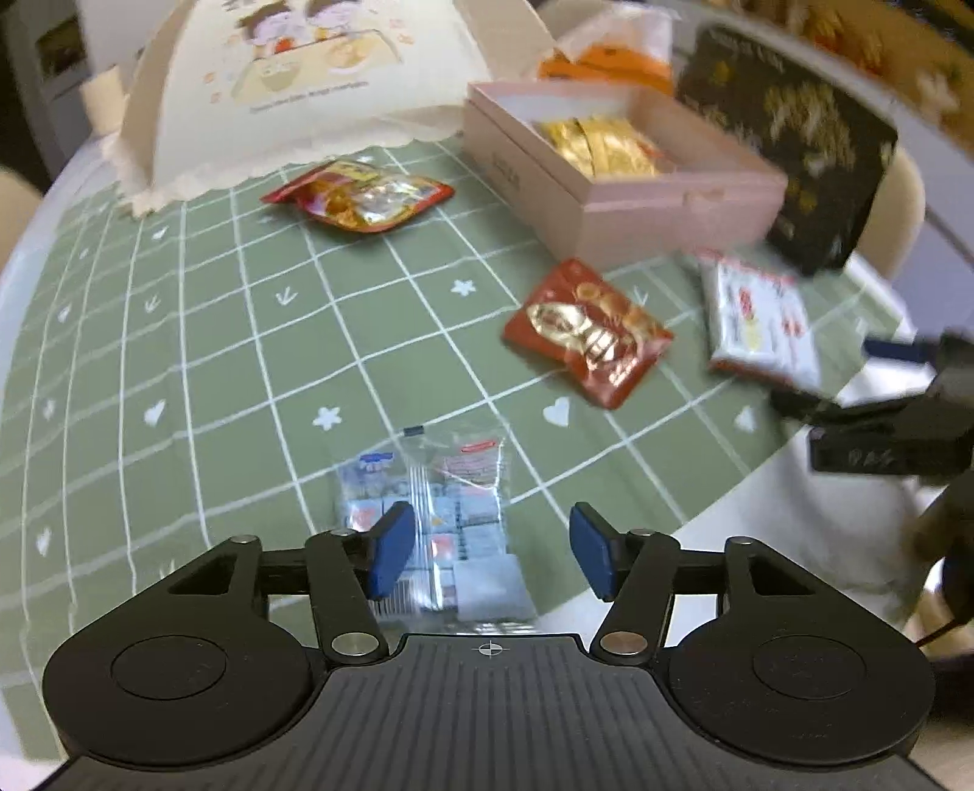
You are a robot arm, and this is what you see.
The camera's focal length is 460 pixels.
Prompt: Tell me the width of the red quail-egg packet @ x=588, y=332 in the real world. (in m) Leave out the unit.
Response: 0.074

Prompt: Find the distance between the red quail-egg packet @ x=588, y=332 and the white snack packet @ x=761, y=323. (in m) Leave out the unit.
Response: 0.116

